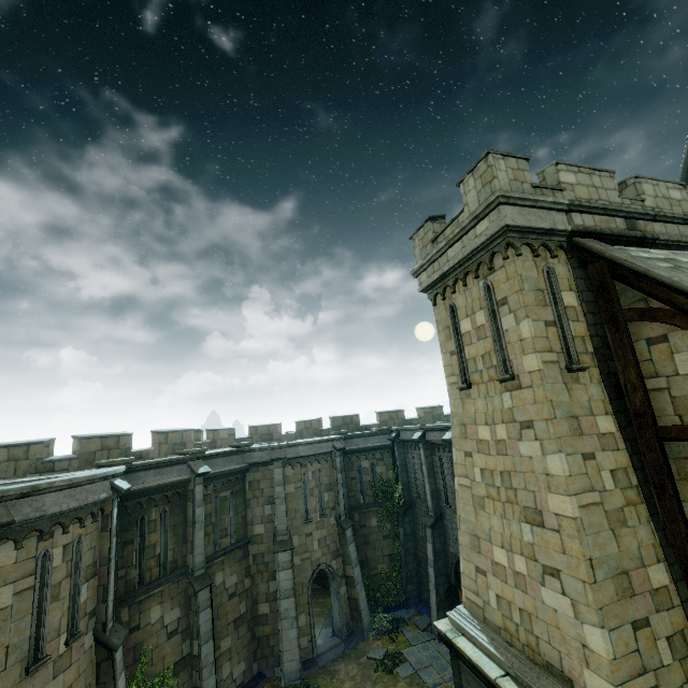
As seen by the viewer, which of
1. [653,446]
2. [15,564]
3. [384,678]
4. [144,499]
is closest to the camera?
[653,446]

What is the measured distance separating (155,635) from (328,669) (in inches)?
341

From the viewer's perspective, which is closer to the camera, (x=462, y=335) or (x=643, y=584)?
(x=643, y=584)

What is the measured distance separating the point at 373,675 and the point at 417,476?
9415mm

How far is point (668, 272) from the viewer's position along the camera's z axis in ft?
23.5

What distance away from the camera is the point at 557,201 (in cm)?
841

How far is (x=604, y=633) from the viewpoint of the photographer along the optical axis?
599 cm

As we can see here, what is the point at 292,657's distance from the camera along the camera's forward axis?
15.8 m

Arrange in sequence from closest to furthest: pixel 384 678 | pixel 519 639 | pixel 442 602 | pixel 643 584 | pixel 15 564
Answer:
pixel 643 584, pixel 519 639, pixel 15 564, pixel 384 678, pixel 442 602

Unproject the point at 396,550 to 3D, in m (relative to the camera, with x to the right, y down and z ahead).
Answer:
(3.28, 13.03, 21.66)

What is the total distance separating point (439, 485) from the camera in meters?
19.0

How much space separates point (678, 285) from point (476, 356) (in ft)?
13.8

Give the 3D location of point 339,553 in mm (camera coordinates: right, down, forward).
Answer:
(-274, 11824, 19453)

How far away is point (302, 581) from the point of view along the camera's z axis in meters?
17.6

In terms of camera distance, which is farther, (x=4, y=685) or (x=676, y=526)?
(x=4, y=685)

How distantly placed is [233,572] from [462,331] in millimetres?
15682

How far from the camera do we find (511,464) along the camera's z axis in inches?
320

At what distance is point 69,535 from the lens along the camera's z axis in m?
9.55

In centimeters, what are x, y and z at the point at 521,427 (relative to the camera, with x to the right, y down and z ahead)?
(407, 191, 787)

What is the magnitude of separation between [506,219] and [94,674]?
16711 mm

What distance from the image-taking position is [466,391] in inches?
387

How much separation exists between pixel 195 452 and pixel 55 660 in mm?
7598

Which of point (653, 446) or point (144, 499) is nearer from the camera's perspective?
point (653, 446)
